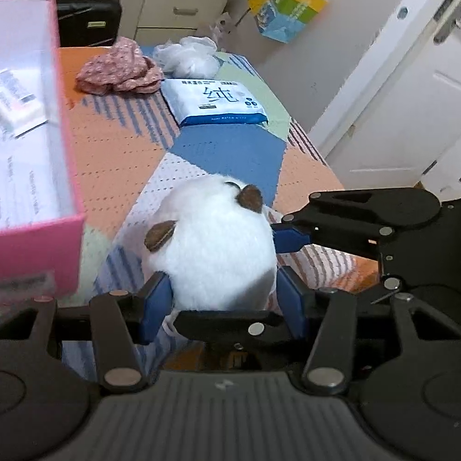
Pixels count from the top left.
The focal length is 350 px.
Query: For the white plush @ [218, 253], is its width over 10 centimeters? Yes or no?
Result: no
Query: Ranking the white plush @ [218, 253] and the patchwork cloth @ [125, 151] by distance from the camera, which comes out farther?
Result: patchwork cloth
